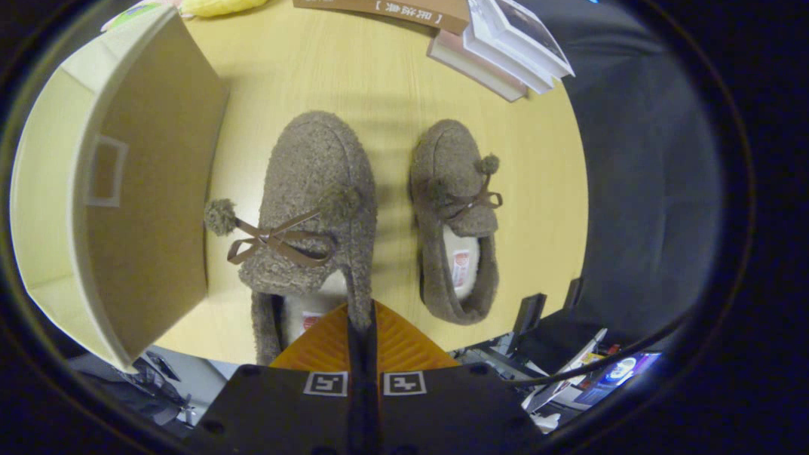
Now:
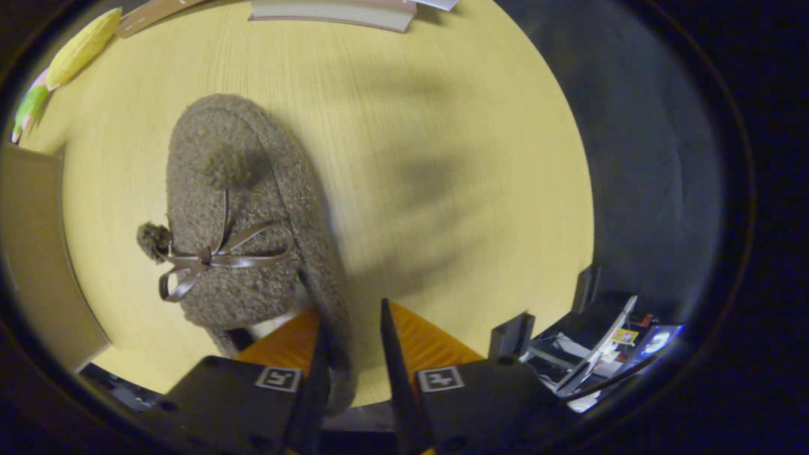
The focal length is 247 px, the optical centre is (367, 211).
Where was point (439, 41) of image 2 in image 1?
[527, 113]
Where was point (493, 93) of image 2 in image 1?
[545, 152]
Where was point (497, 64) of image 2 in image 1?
[550, 133]
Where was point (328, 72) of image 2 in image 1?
[476, 120]
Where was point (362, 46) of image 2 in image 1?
[491, 107]
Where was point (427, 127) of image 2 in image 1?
[515, 167]
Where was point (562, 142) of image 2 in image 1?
[574, 189]
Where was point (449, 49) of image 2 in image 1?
[529, 119]
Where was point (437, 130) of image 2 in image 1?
[519, 169]
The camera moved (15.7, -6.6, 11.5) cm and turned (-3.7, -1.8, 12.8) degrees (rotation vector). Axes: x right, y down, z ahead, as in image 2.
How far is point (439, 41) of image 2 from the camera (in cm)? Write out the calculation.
In image 1: (527, 113)
Lens distortion: too large to triangulate
Estimated depth ≈ 20.1 cm
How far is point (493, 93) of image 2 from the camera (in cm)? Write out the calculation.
In image 1: (545, 152)
Lens distortion: too large to triangulate
Estimated depth ≈ 21.0 cm
